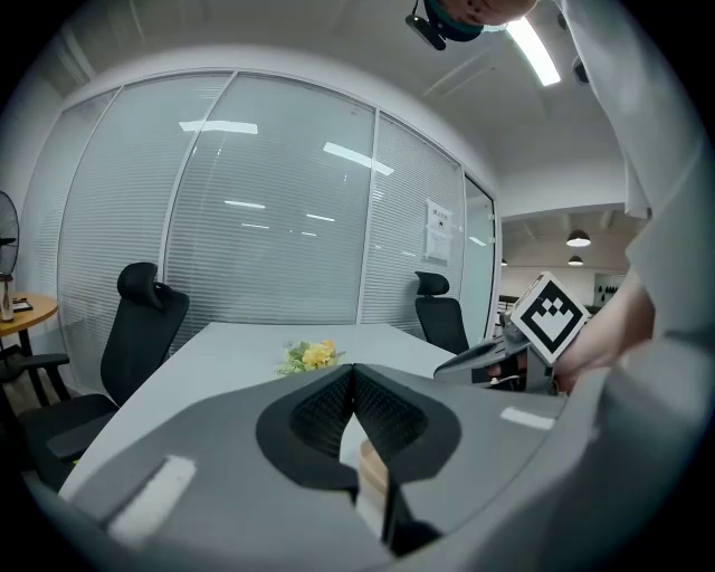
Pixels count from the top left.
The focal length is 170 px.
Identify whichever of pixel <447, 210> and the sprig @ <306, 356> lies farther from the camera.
pixel <447, 210>
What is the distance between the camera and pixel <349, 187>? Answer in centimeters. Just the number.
93.7
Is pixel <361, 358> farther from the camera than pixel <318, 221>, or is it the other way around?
pixel <318, 221>
